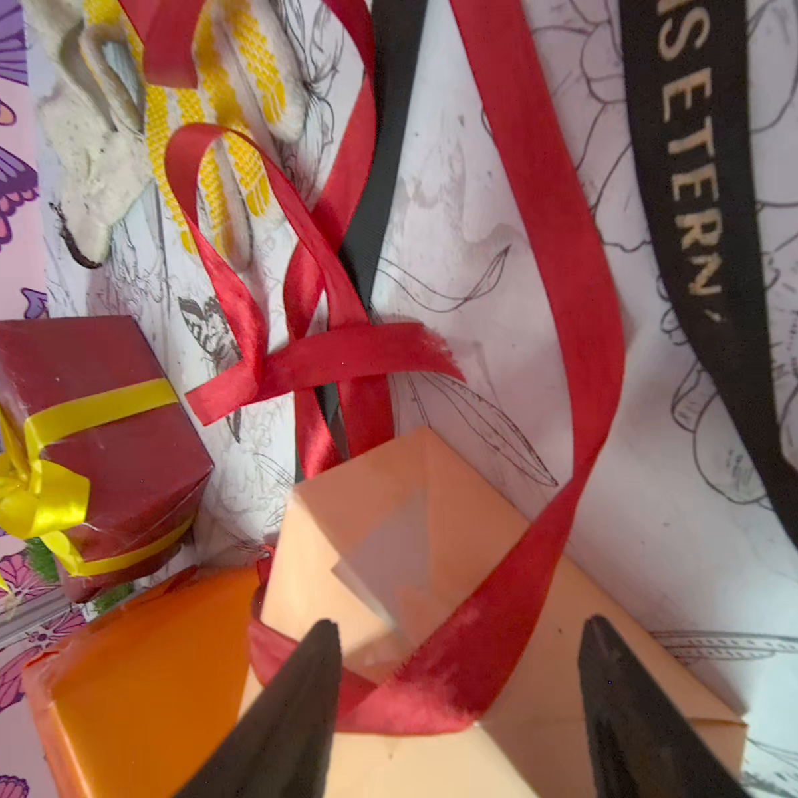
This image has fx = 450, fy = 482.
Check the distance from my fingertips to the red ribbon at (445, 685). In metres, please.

0.015 m

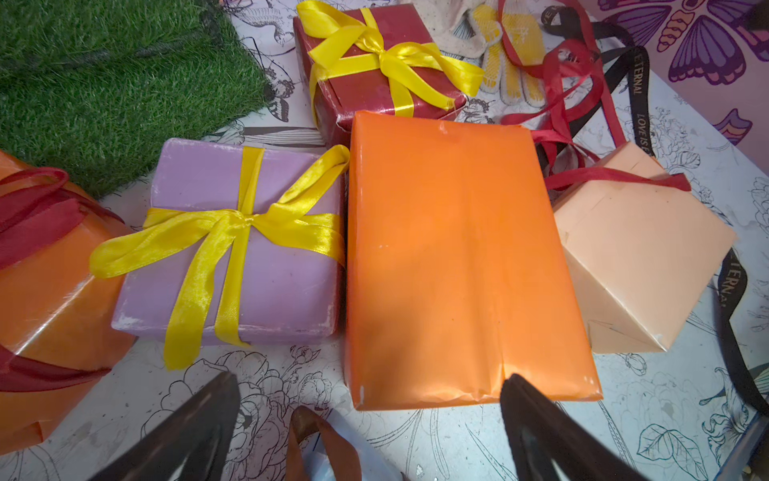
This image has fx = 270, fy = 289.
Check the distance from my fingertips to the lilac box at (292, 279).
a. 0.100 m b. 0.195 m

a

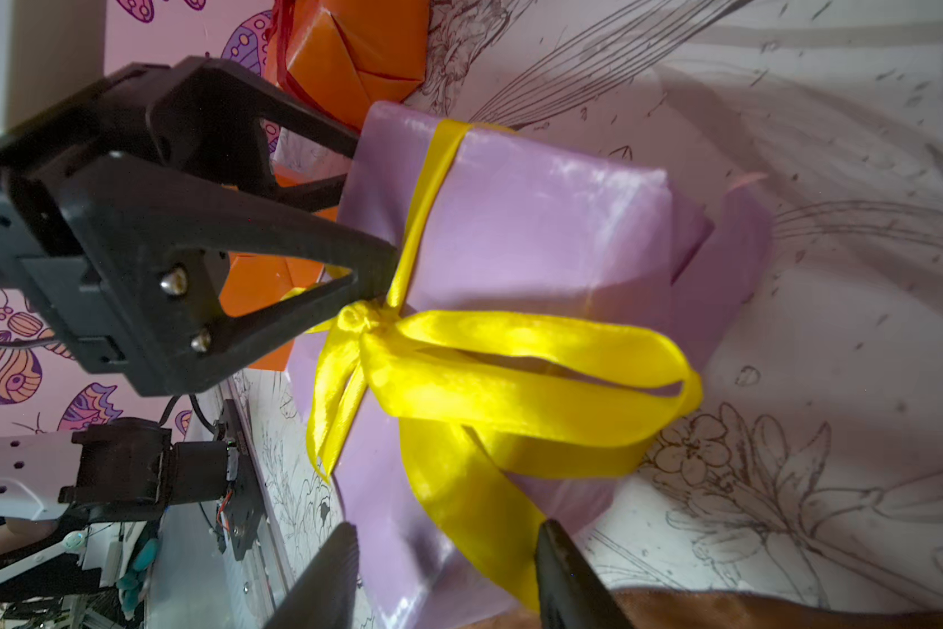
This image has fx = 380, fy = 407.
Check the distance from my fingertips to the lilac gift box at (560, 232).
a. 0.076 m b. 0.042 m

a

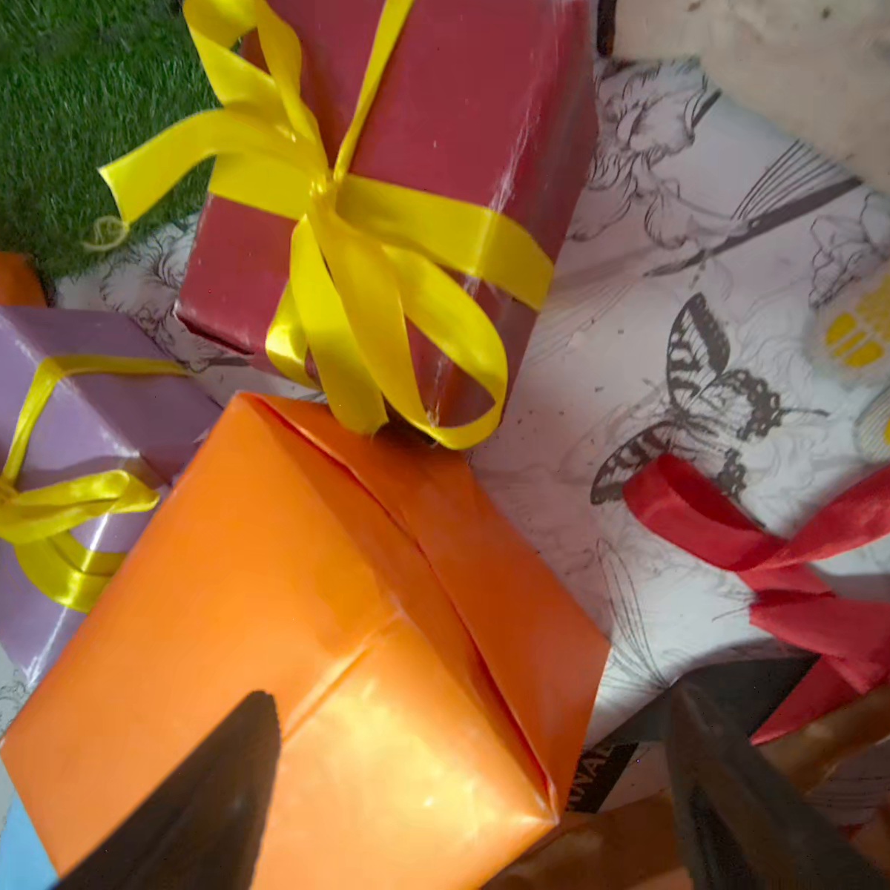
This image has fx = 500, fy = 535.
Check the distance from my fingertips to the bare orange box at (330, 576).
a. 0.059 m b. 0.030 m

a

